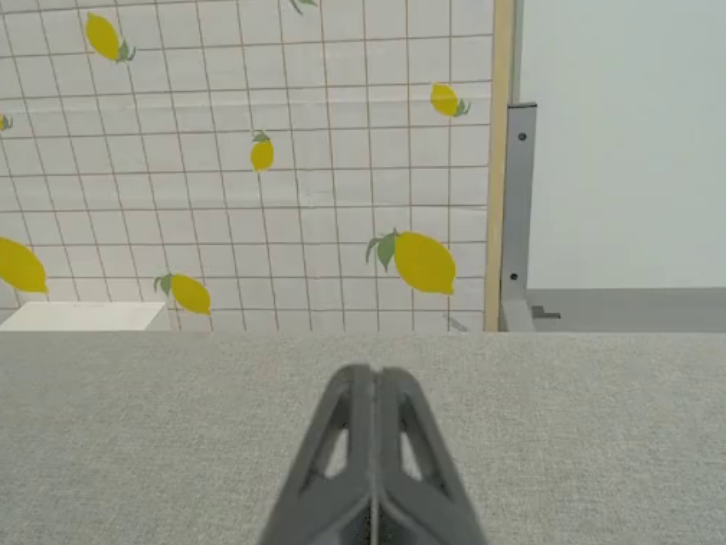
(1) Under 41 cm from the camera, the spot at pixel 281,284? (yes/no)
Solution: No.
